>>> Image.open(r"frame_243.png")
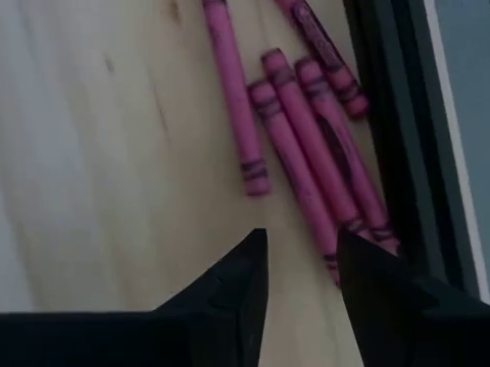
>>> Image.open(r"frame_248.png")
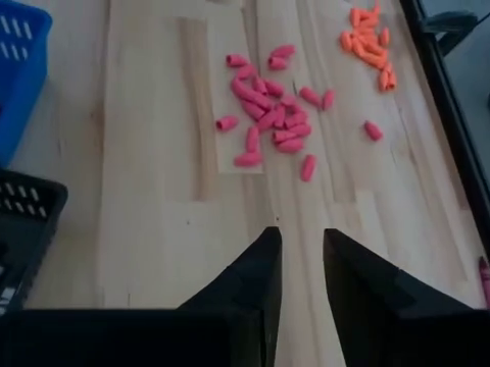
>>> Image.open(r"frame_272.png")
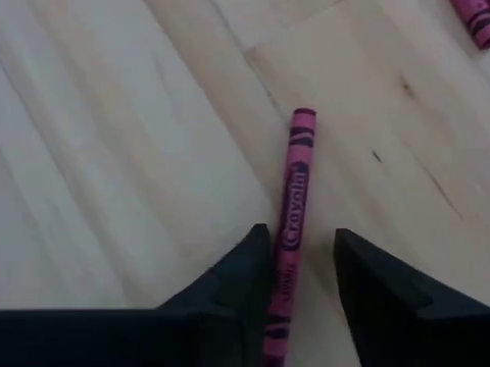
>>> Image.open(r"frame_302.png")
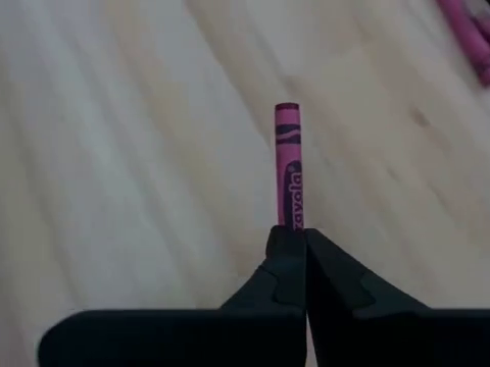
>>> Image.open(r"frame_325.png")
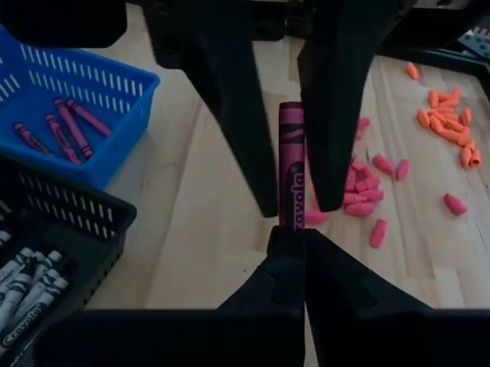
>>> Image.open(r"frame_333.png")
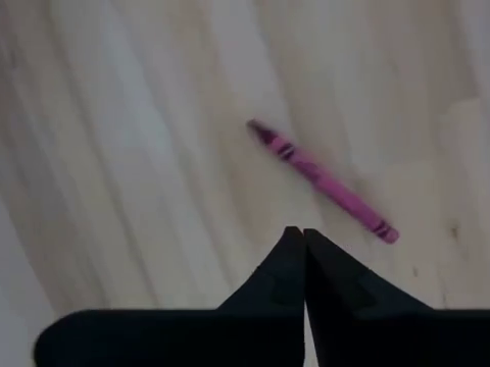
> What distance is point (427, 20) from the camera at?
Depth: 151mm.
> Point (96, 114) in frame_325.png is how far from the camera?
I'd say 332mm.
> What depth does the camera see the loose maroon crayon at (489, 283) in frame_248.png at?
Roughly 328mm.
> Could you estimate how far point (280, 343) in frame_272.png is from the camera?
Approximately 98mm.
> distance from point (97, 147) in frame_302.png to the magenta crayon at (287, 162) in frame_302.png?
approx 90mm
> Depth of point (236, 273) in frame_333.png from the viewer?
That's 174mm.
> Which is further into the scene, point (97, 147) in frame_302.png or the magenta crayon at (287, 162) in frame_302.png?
Farther: point (97, 147) in frame_302.png
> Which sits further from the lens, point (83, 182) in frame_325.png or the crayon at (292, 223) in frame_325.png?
Point (83, 182) in frame_325.png is further away.
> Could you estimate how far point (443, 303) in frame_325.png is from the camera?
The depth is 261mm.
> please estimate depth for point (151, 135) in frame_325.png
329mm, roughly.
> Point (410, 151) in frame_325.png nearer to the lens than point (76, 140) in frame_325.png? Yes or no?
No.
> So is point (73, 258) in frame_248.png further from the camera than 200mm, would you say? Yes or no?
Yes.
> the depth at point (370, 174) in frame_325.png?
Its depth is about 322mm.
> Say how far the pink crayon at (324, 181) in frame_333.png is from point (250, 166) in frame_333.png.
About 37mm.
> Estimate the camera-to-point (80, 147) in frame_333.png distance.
Point (80, 147) in frame_333.png sits about 166mm away.
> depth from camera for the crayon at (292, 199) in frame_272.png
Estimated at 104mm.
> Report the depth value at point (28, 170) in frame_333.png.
Approximately 168mm.
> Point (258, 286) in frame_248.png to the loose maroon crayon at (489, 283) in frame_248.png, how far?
It comes to 376mm.
